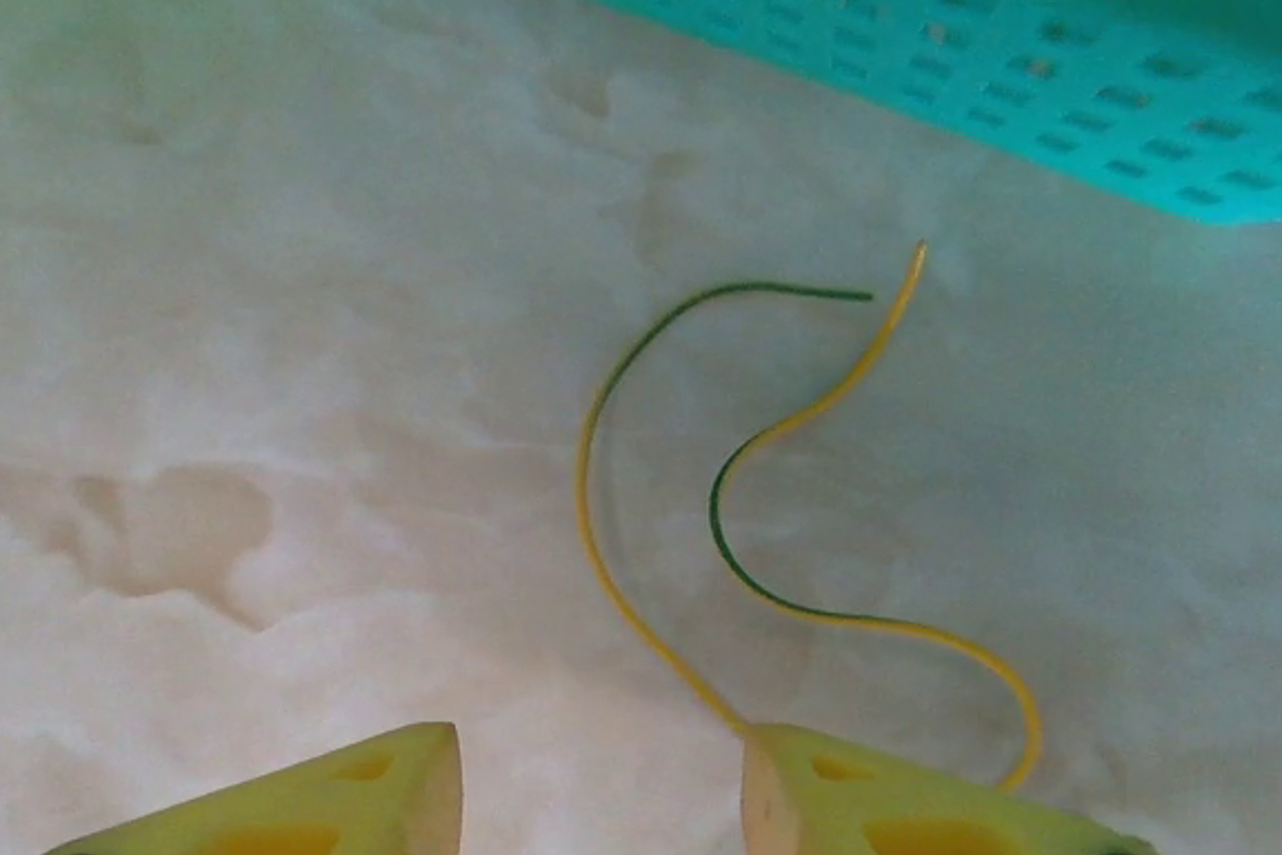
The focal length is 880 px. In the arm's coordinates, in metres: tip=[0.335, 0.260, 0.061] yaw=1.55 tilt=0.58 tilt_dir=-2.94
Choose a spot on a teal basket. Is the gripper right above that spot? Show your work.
Teal basket: at (1114, 38)
Going straight down, the gripper lands at: (646, 686)
Gap right in the picture ≈ 0.051 m
Gap up in the picture ≈ 0.073 m
Picture right, in the arm's axes = (cos(yaw), sin(yaw)) = (cos(1.55), sin(1.55)) = (0.021, 1.000)
Picture up, in the arm's axes = (-sin(yaw), cos(yaw)) = (-1.000, 0.021)
Move = gap right × picture right + gap up × picture up = 0.051 × (0.021, 1.000) + 0.073 × (-1.000, 0.021) = (-0.072, 0.053) m
Target = tip + move = (0.335, 0.260) + (-0.072, 0.053) = (0.263, 0.313) m
Distance to move = √((-0.072)² + 0.053²) = 0.089 m
Lined up (within 0.02 m)? 0.089 ≥ 0.02, so no
